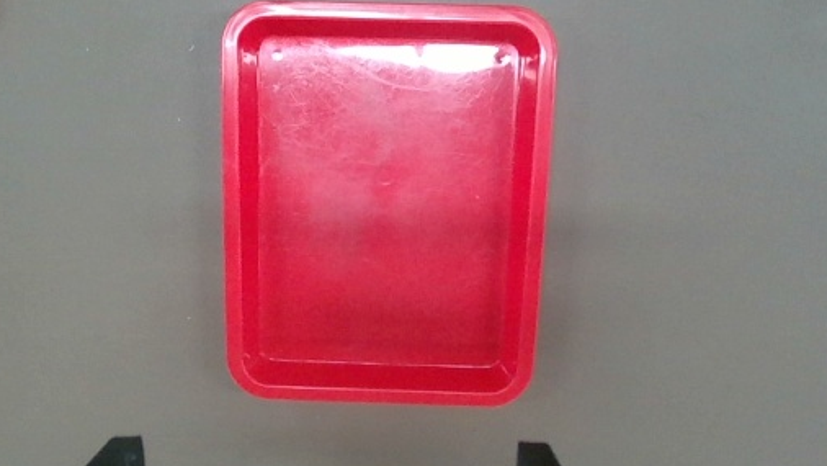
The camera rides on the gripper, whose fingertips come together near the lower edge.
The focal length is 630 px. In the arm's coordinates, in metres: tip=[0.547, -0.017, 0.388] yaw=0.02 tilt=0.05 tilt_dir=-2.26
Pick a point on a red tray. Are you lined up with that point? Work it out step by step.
Red tray: pixel (391, 203)
Spot straight below the gripper: (376, 224)
Error right in the image: about 0.013 m
Error up in the image: about 0.019 m
Image right, in the arm's axes = (cos(yaw), sin(yaw)) = (cos(0.02), sin(0.02)) = (1.000, 0.020)
Image up, in the arm's axes = (-sin(yaw), cos(yaw)) = (-0.020, 1.000)
Move = error right * image right + error up * image up = 0.013 * (1.000, 0.020) + 0.019 * (-0.020, 1.000) = (0.013, 0.019) m
Goal = tip + move = (0.547, -0.017) + (0.013, 0.019) = (0.560, 0.002) m
Length of the move = sqrt(0.013^2 + 0.019^2) = 0.023 m
Lined up (within 0.02 m)? 0.023 >= 0.02, so no
